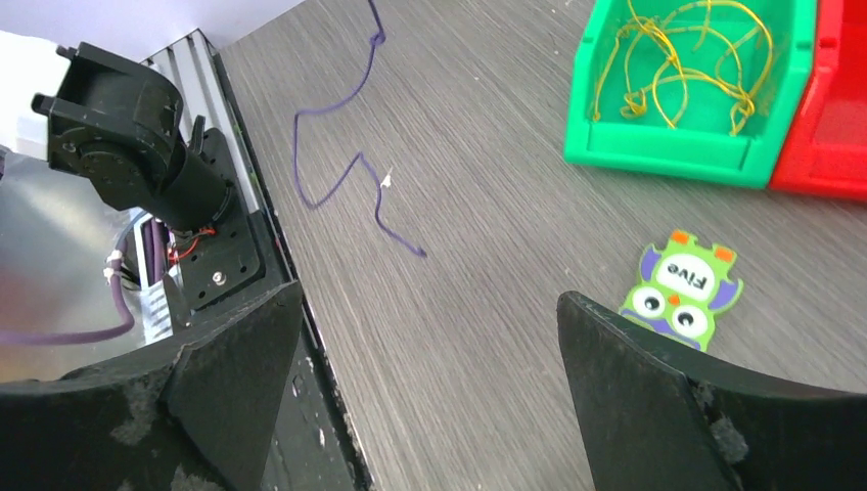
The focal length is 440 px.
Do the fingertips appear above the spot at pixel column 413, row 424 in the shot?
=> yes
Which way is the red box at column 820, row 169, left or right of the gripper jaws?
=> right
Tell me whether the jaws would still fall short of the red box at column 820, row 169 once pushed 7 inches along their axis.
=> no
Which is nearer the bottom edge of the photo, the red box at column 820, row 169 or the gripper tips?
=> the gripper tips
